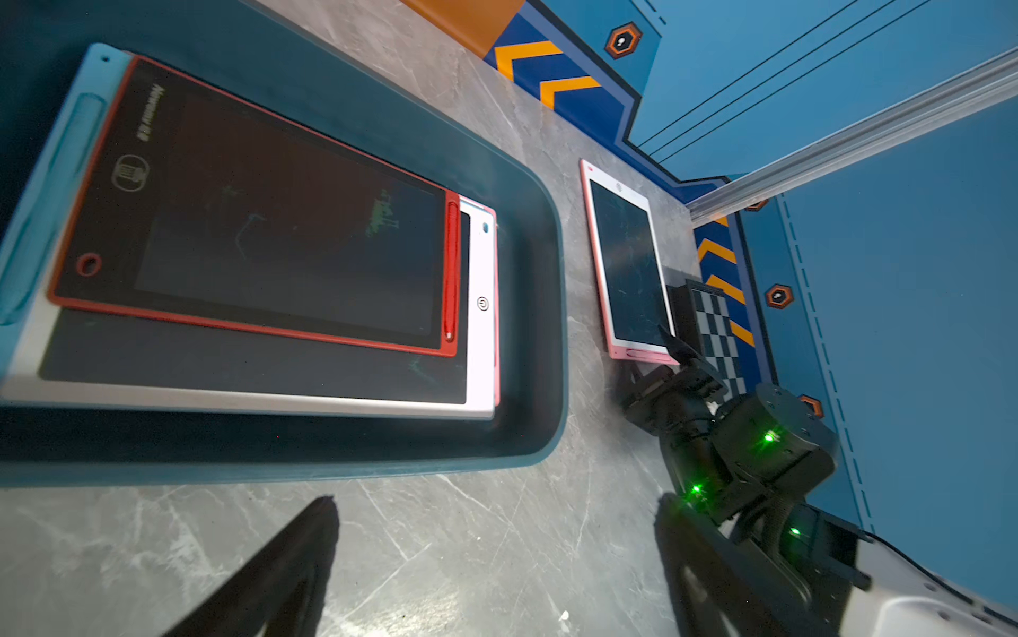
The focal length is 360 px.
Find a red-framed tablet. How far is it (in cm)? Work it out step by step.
Pixel: (265, 220)
Endpoints: (251, 329), (278, 117)
Size in pixels = sqrt((278 - 251)^2 + (329 - 117)^2) = 214 px
Physical size ≈ 14.3 cm
Distance from the camera = focal length * physical size / size in pixels = 360 * 14.3 / 214 = 24.1 cm
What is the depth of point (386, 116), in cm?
28.4
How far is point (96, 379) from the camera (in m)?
0.174
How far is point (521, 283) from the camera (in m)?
0.381
